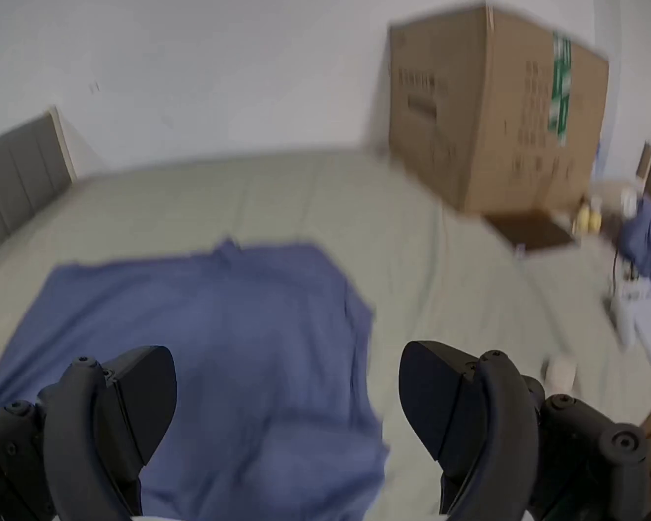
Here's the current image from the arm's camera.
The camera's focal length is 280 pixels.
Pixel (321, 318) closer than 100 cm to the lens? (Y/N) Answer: Y.
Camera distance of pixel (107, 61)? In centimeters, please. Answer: 68.7 cm.
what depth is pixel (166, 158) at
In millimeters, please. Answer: 1011 mm.
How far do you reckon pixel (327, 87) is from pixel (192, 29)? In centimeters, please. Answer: 58.0 cm.
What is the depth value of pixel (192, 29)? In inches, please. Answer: 27.7 in.
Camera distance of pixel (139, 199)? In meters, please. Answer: 0.715 m.
